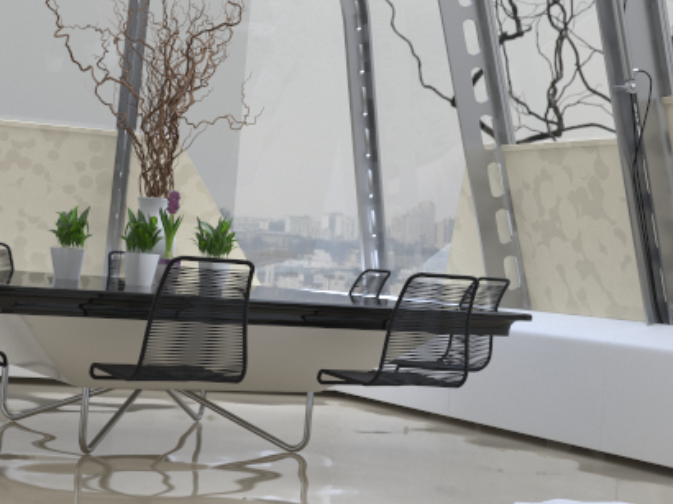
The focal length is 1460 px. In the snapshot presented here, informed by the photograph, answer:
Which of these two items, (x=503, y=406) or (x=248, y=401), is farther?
(x=248, y=401)

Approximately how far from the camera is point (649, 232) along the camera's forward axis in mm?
7587

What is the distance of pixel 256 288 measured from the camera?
27.6 feet

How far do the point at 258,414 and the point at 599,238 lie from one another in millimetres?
2303

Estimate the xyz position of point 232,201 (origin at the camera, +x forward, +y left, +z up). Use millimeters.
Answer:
(10492, 727, 362)

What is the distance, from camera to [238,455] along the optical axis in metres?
6.94

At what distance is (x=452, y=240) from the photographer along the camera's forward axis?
31.9 feet

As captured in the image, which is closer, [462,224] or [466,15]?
[466,15]

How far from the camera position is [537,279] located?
29.2 feet

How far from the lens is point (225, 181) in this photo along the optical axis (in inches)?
411

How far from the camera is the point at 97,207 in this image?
10.3m

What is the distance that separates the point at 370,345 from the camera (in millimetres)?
6696

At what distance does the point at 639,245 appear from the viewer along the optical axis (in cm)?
756

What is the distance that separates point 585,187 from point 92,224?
145 inches

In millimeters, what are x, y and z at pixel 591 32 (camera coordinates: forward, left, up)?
(7994, -1418, 1227)

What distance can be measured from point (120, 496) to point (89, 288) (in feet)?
2.84

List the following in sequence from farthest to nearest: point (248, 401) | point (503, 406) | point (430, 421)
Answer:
1. point (248, 401)
2. point (430, 421)
3. point (503, 406)

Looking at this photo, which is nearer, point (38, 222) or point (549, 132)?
point (549, 132)

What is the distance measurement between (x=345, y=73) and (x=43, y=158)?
6.99ft

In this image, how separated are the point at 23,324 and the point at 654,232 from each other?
10.9 feet

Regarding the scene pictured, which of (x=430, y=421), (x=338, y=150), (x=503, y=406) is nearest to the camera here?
(x=503, y=406)

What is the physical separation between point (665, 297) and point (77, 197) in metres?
4.31

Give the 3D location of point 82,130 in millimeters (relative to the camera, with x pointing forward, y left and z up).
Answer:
(10061, 1685, 818)
